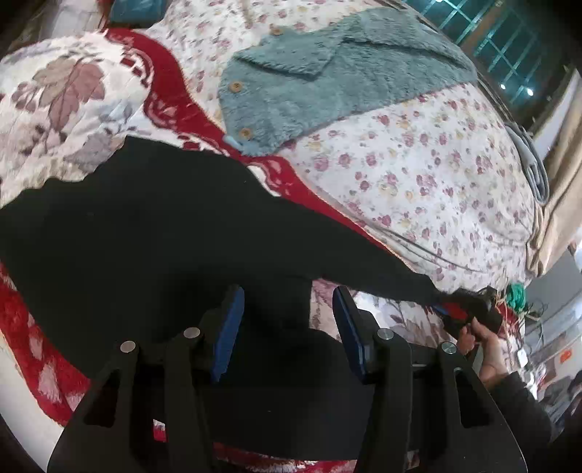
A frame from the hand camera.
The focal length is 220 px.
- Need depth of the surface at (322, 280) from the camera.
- Somewhere near 0.248 meters.
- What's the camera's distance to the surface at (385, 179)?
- Approximately 0.442 meters.
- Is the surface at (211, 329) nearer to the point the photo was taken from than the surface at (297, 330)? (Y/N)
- Y
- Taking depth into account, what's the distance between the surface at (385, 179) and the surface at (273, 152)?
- It comes to 0.245 meters.
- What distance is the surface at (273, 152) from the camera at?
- That's 0.428 meters.
